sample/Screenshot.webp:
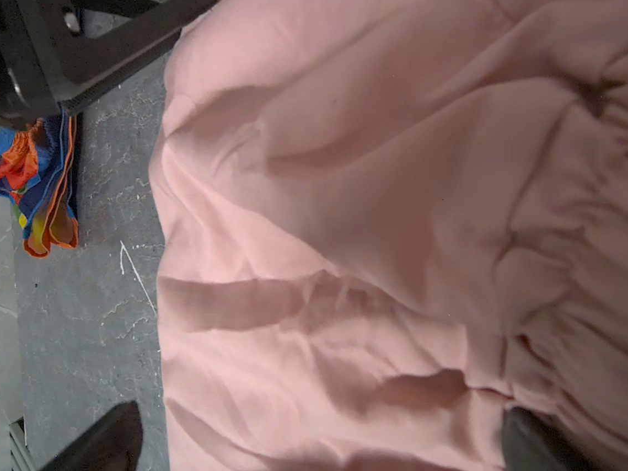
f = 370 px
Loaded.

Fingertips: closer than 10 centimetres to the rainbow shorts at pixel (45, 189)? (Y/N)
N
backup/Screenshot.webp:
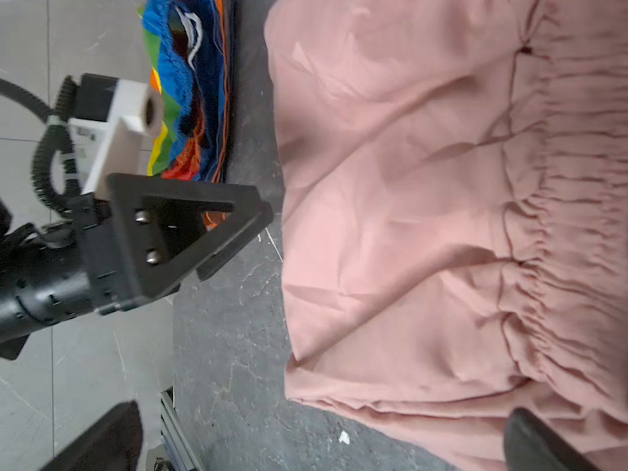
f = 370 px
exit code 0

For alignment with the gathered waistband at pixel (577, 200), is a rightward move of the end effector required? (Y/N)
Y
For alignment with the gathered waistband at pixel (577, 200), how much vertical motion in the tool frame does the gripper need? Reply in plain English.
About 4.1 centimetres up.
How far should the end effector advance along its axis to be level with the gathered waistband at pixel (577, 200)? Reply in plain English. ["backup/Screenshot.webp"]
About 3.7 centimetres along the axis.
